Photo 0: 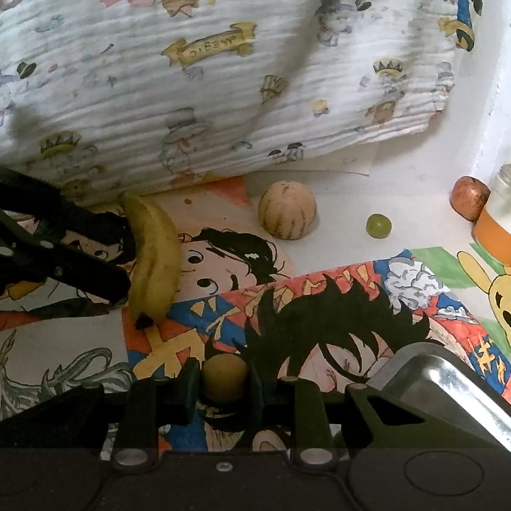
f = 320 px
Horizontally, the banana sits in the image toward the left.
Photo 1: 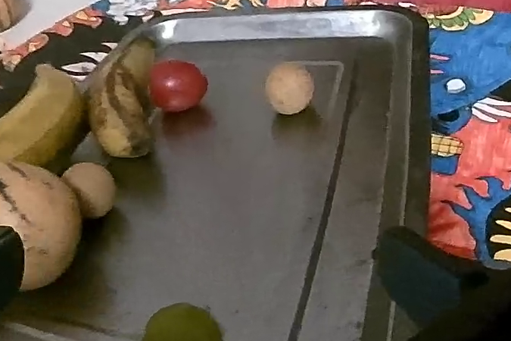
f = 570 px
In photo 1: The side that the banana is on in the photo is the left.
